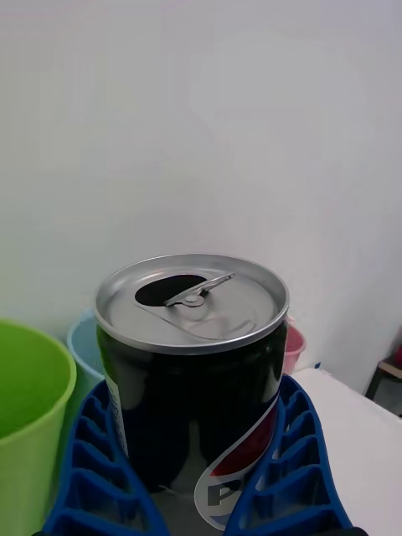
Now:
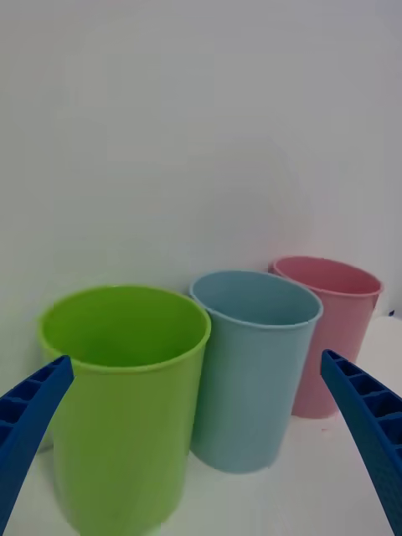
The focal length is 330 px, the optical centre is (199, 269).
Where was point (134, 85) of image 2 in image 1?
[19, 66]
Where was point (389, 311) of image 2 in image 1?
[315, 363]
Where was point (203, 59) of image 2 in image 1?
[122, 58]
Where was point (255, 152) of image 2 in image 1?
[179, 179]
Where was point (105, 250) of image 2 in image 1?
out of view
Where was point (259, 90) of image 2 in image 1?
[189, 111]
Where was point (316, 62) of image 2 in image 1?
[255, 96]
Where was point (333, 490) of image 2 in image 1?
out of view
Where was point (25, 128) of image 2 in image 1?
out of view
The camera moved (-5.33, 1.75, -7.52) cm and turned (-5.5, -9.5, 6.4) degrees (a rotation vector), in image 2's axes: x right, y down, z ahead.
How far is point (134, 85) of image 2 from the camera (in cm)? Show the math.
Same point in image 1: (19, 66)
Lens distortion: small
With the camera's turn undone = (19, 66) rotated by (5.5, 9.5, -6.4) degrees = (54, 57)
Shift in x = 54 - 134 = -80 px
Pixels from centre = 54 - 199 = -145 px
Depth = (focal length × move right - pixels from centre × move ahead) / shift = (330 × (-5.33) - (-145) × (-7.52)) / (-80) = (-1758.9 - 1090.4) / (-80) = -2849.3 / (-80) = 35.6 cm
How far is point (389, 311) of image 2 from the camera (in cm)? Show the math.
Same point in image 1: (315, 363)
Lens distortion: small
With the camera's turn undone = (315, 363) rotated by (5.5, 9.5, -6.4) degrees = (386, 318)
Shift in y = 318 - 311 = 7 px, too small to triangulate
Depth ≈ 91.6 cm
